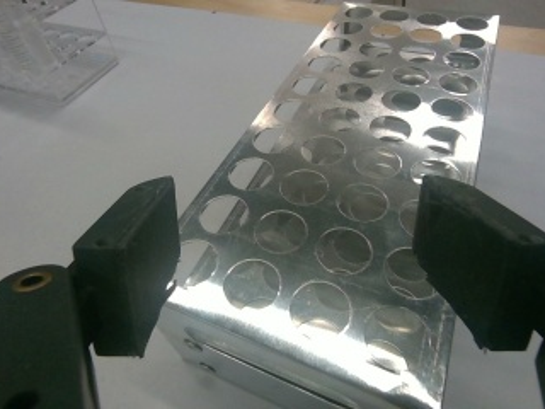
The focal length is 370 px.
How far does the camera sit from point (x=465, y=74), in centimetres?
~19.3cm.

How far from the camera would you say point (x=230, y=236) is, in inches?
~5.4in.

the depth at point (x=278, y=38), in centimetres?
~38.9cm.

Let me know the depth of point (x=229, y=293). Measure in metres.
~0.123m.

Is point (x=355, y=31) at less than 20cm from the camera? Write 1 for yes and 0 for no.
0

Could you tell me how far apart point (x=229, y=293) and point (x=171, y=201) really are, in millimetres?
~44mm.

